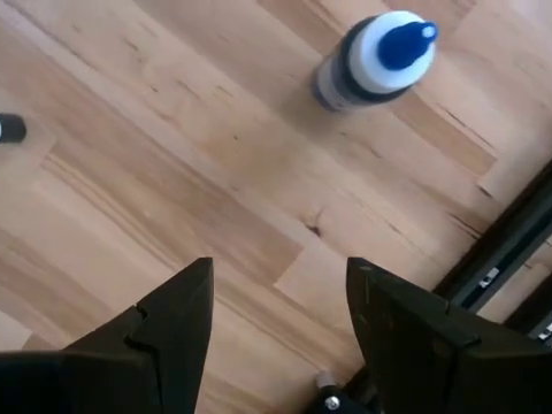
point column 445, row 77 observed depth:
0.23 meters
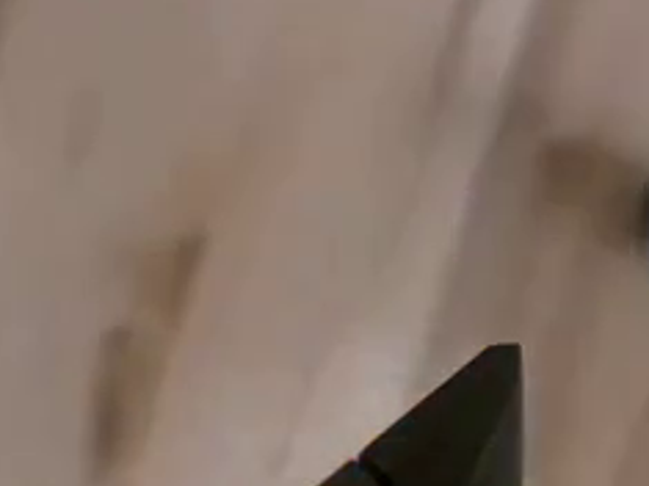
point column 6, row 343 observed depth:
0.18 meters
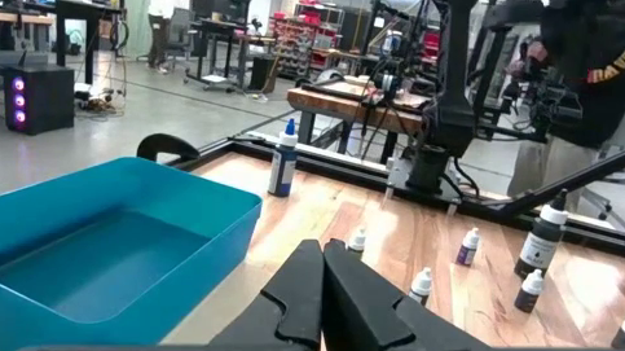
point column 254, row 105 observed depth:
4.51 meters
